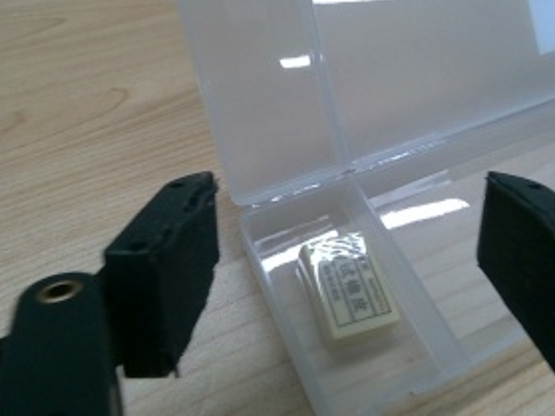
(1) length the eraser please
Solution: 4 cm
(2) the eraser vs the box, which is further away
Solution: the box
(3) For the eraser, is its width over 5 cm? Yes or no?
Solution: no
